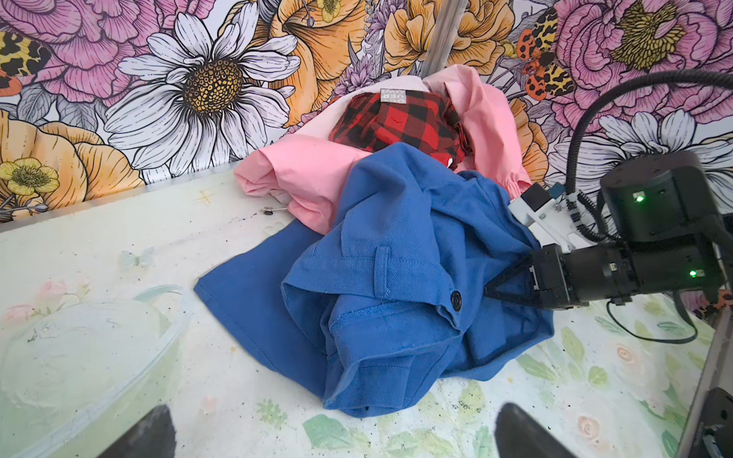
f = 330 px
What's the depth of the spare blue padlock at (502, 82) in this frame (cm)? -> I don't see a spare blue padlock.
Estimate the camera's range to the blue garment at (386, 270). Use cm. -> About 33.3 centimetres.
Judging by depth only, is the spot at (403, 137) nearer to the viewer than the spot at (673, 447)? Reply YES or NO. -> NO
